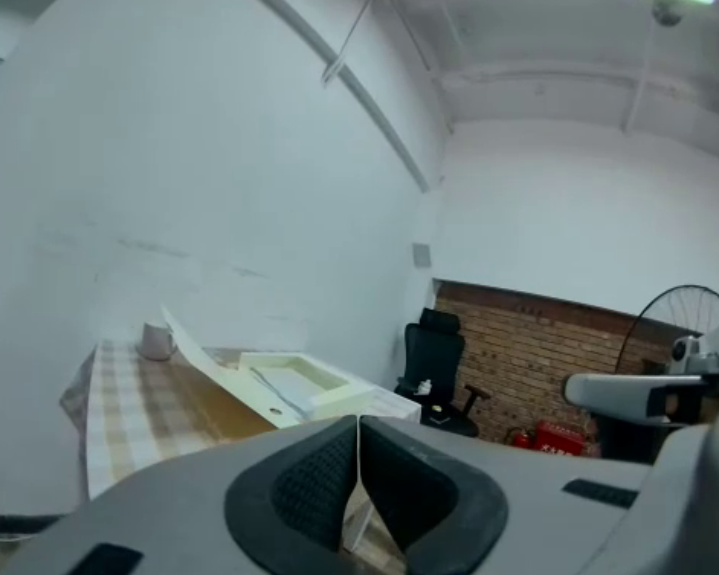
Query: What's the depth to the small cup at pixel (153, 342)?
Result: 46.4 cm
Query: I'd like the distance from the camera to the point at (299, 263).
Result: 98.9 cm
Query: Order the point at (190, 253) and the point at (486, 214) by distance to the camera: which is closest?
Result: the point at (190, 253)
Query: What's the depth to the point at (301, 314)?
Result: 103.4 cm
Query: The point at (507, 145) — depth?
Result: 170.9 cm
Query: closer to camera: the point at (518, 212) or the point at (202, 125)?
Result: the point at (202, 125)
Query: How far apart, point to point, are the small cup at pixel (153, 342) and the point at (202, 125)?
Result: 67.4 cm
